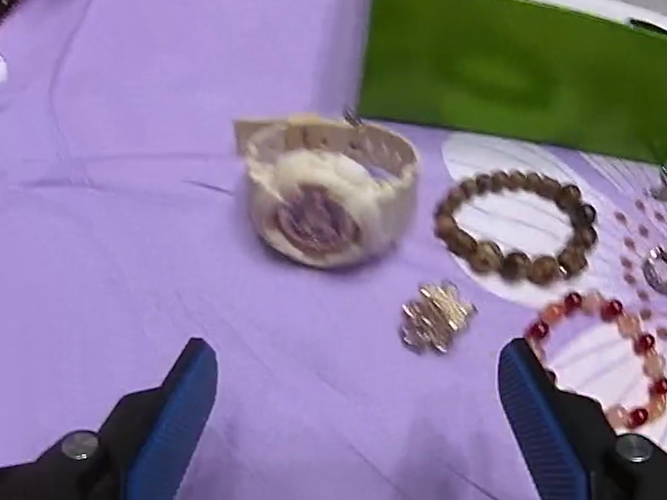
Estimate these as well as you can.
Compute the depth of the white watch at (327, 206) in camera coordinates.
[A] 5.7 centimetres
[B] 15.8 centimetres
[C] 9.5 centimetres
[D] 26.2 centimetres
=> B
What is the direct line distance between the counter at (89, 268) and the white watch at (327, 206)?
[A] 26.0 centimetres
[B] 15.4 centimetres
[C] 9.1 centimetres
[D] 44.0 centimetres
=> C
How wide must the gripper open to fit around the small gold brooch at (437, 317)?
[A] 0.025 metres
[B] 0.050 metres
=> A
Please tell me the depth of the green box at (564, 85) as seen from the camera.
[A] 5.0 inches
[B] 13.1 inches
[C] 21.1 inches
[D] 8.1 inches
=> D
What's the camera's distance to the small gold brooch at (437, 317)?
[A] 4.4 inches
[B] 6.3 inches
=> B
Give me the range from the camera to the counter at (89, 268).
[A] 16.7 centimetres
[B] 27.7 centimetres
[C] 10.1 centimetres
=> A
